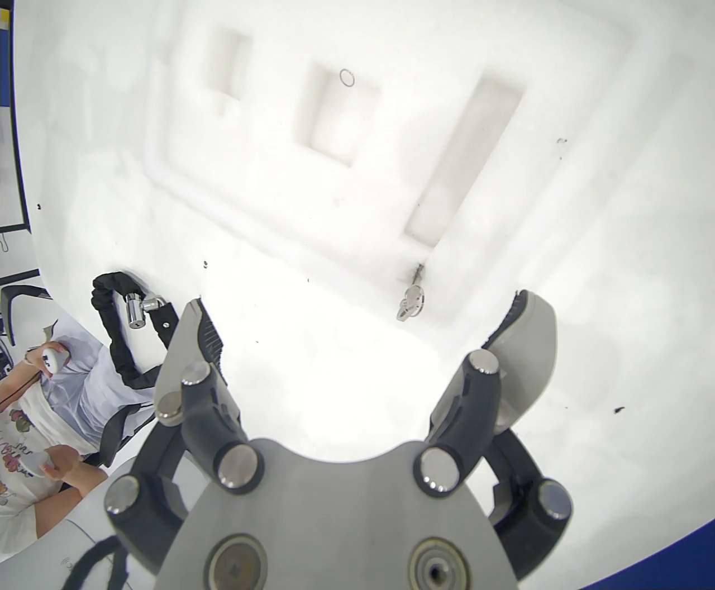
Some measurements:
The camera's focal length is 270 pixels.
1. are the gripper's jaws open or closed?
the gripper's jaws are open, with a wide gap between them.
2. Would the spot at <168, 168> be farther from the viewpoint than pixel <349, 449>? Yes or no?
no
3. Work out which of pixel <187, 234> and pixel <168, 115> is closer to the camera.
pixel <168, 115>
4. Depth estimate for the spot at <412, 302>, please. Measure in centimeters. Number only.
17.9
5. what's the real distance the spot at <412, 302> to pixel <349, 449>
Measure in centimeters. Number only.
22.5
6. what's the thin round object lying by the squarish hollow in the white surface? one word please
ring
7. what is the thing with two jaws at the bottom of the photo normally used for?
it's used for grabbing and holding objects.
